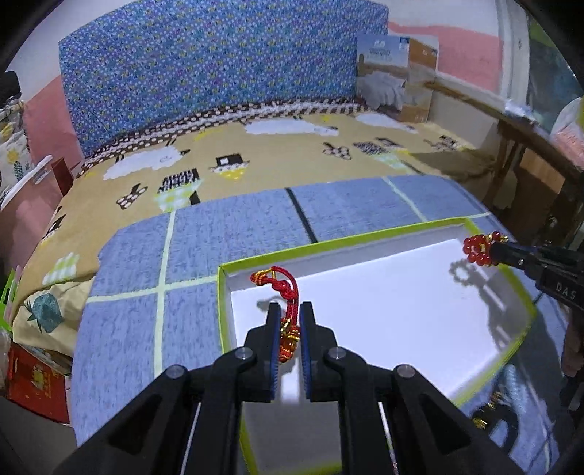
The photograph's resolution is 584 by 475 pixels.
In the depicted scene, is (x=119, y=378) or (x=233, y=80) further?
(x=233, y=80)

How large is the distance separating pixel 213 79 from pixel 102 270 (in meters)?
1.124

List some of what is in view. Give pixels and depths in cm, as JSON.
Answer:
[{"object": "blue patterned headboard", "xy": [219, 66], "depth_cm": 80.8}, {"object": "yellow sheep-print sheet", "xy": [256, 154], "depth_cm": 56.8}]

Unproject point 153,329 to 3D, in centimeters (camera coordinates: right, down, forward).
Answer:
(-11.4, 6.6, 15.6)

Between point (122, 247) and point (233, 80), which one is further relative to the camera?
point (233, 80)

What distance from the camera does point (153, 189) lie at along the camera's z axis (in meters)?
0.443

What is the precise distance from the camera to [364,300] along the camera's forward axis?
17.6 centimetres

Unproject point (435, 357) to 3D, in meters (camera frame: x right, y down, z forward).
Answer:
(0.115, 0.084, 0.135)

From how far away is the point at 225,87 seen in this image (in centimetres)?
90.8

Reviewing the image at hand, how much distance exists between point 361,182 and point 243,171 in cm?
28.6

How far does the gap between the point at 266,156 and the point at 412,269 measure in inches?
18.91

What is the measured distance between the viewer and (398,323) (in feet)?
0.523

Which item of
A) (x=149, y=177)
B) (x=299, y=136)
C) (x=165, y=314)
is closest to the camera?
(x=165, y=314)

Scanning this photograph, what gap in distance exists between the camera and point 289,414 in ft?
0.379

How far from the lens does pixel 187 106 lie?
0.899 meters

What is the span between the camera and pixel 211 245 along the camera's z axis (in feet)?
0.737

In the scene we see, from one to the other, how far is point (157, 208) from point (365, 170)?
18.34 inches

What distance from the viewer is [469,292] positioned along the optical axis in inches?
6.80
